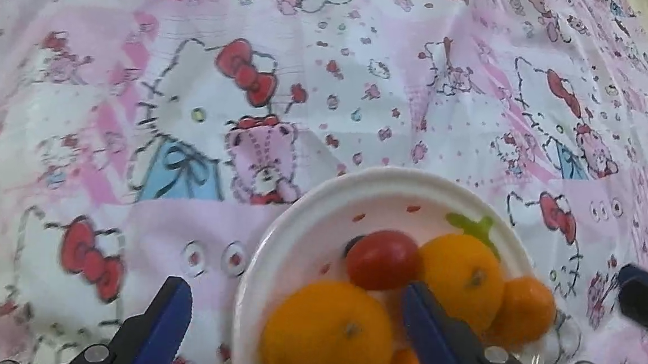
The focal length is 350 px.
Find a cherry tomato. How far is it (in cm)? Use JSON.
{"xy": [382, 259], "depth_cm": 16.7}
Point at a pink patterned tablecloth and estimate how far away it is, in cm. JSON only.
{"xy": [237, 58], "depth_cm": 23.0}
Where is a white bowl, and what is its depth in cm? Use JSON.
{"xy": [258, 284], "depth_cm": 17.0}
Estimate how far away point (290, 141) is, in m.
0.21
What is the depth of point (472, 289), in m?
0.15
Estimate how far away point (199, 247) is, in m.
0.18
